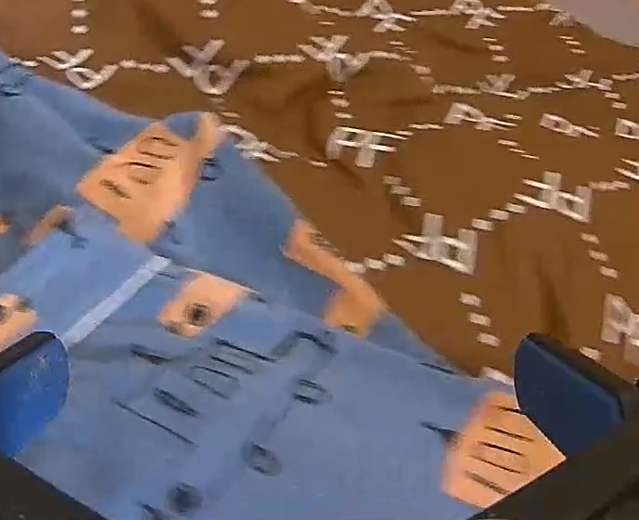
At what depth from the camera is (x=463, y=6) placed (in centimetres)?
47.3

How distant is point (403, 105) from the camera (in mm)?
372

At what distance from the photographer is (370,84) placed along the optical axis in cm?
38.2

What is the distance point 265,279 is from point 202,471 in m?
0.100

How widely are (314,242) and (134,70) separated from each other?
0.488 feet

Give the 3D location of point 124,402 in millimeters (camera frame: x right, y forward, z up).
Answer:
(-57, 196, -43)

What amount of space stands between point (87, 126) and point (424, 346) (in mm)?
165

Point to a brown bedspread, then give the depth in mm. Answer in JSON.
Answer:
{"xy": [562, 108], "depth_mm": 441}

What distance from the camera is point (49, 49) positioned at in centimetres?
32.4

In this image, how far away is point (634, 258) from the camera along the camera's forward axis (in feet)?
0.993

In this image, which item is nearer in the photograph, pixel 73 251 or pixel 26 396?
pixel 26 396

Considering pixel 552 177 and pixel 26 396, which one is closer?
pixel 26 396

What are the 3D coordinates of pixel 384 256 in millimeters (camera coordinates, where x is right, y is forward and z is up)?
(27, 289, 1)

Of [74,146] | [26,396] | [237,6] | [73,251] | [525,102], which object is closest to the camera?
[26,396]

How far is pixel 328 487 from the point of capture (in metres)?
0.194

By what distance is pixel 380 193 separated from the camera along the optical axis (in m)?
0.320

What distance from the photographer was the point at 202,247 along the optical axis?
272mm

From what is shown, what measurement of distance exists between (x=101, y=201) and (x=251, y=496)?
13.5 cm
